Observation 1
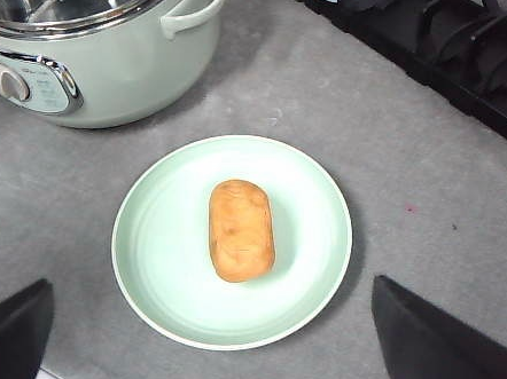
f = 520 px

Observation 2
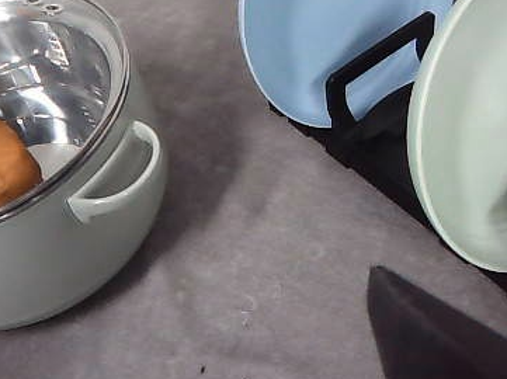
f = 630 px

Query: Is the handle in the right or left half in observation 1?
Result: left
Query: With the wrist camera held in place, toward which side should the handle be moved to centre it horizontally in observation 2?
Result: right
